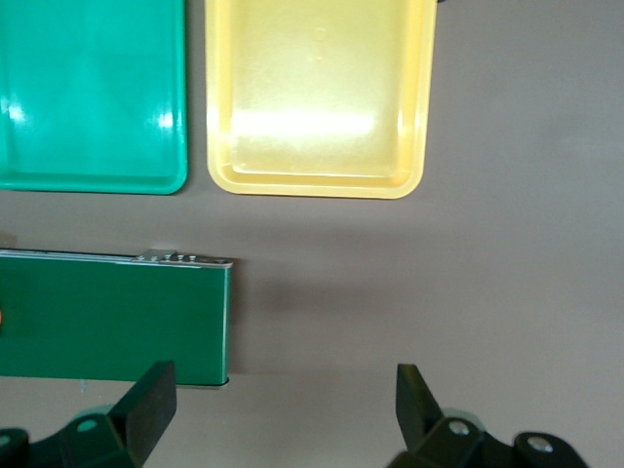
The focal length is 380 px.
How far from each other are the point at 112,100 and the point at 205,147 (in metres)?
0.13

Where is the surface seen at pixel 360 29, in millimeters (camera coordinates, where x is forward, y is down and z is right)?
(459, -252, 56)

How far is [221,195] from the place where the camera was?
489mm

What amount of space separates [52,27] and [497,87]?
55.3cm

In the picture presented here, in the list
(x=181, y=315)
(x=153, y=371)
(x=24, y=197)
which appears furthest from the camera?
(x=24, y=197)

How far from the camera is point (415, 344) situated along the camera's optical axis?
533 mm

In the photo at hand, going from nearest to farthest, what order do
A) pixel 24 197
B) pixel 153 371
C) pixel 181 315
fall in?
pixel 153 371 < pixel 181 315 < pixel 24 197

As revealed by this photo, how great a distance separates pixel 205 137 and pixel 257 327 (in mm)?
261

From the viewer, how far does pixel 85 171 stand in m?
0.48

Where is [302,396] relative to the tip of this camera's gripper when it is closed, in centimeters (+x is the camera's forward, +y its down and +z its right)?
(37.8, 17.2, -0.6)

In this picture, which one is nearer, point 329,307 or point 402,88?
point 402,88

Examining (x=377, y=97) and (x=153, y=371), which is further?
(x=377, y=97)

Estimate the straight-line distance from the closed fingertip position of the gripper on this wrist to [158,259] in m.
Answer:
0.33

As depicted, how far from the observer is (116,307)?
1.450 ft

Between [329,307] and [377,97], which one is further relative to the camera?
[329,307]

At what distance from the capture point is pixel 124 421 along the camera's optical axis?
0.11 metres

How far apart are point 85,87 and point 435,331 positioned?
55.9cm

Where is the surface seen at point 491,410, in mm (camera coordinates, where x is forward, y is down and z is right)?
(556, 261, 264)

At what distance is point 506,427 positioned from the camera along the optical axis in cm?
56.1

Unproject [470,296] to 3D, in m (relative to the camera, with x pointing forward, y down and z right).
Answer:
(0.523, 0.085, 0.217)

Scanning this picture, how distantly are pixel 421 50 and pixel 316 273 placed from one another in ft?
1.00

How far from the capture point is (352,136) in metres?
0.48

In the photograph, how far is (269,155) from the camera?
484 millimetres

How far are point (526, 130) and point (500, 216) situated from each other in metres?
0.12

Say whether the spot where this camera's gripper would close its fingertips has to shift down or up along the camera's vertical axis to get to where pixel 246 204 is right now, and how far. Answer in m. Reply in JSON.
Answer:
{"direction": "up", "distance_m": 0.100}

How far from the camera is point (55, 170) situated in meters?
0.48

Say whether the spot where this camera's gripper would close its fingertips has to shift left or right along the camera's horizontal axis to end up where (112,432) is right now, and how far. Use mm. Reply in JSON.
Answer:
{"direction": "left", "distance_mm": 46}
